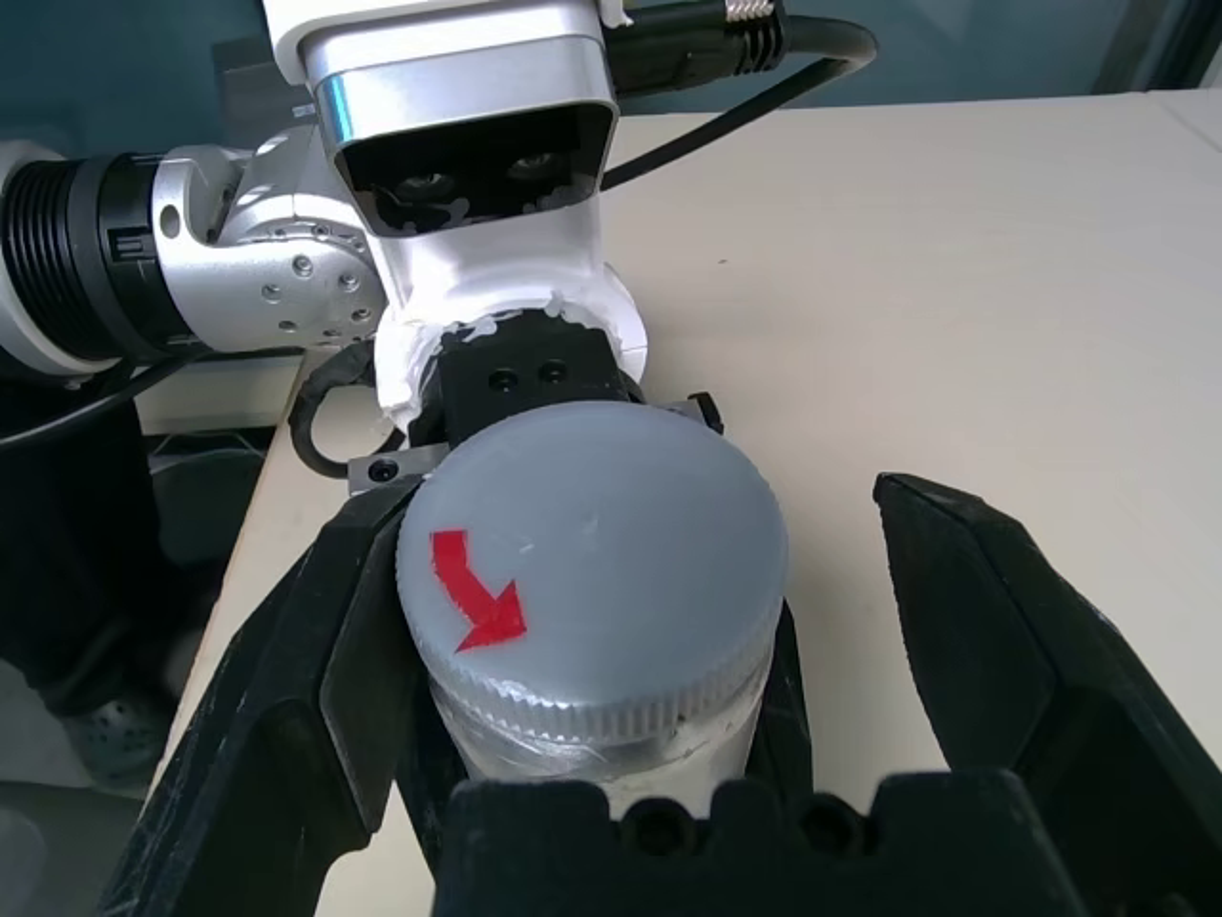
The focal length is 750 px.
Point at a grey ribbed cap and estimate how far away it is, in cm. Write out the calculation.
Position in the image: (594, 575)
Edge pixels: (397, 555), (781, 588)
Size in pixels = sqrt((781 - 397)^2 + (588 - 555)^2) = 385 px
True size: about 4.9 cm
Depth = focal length * true size / size in pixels = 750 * 4.9 / 385 = 9.5 cm
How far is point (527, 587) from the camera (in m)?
0.092
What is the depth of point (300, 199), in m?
0.186
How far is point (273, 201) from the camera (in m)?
0.187
